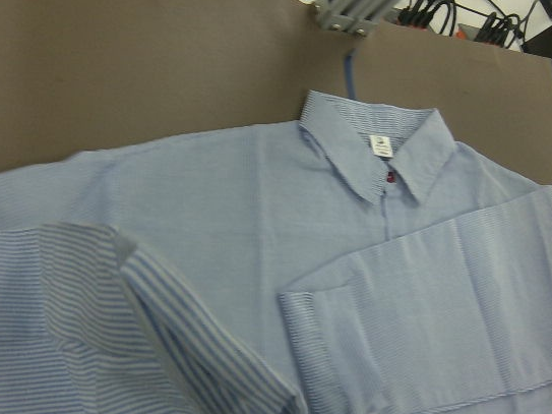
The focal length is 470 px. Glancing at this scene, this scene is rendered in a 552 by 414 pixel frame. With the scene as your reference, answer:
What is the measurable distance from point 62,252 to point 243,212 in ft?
0.529

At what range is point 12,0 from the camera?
0.352 metres

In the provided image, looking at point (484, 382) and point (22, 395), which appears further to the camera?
point (484, 382)

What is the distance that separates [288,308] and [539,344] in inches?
11.90

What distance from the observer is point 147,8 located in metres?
0.406

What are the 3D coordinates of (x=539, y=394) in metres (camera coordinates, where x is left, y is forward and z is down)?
(-0.265, 0.476, 0.188)

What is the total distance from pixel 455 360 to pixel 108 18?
432mm

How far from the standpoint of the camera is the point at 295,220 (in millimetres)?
411

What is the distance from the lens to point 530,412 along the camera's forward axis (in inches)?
18.14

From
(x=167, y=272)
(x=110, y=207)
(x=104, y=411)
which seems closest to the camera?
(x=167, y=272)

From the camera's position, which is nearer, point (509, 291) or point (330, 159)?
point (330, 159)

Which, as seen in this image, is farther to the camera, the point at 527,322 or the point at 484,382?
the point at 527,322

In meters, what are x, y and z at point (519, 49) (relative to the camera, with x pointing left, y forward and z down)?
(-0.455, 0.892, -0.294)

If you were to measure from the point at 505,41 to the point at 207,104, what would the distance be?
65.2cm

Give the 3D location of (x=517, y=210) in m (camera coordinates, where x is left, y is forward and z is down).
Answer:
(-0.286, 0.565, 0.004)

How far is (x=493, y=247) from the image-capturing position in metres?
0.523

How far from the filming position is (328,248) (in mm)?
418

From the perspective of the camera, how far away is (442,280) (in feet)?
1.546

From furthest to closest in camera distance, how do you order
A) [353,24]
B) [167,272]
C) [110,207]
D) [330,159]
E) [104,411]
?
[353,24], [330,159], [110,207], [104,411], [167,272]

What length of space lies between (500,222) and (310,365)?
304 mm

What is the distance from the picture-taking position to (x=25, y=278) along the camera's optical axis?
0.276 meters

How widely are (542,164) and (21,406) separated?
63.5 cm

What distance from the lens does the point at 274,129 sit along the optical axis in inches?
17.02
